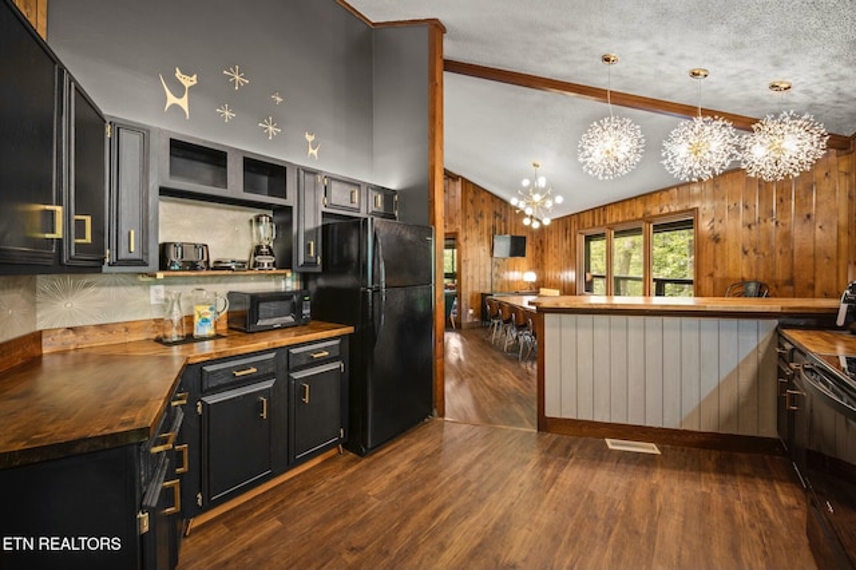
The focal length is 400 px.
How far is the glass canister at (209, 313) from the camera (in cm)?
241.0
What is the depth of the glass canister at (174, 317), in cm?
233.0
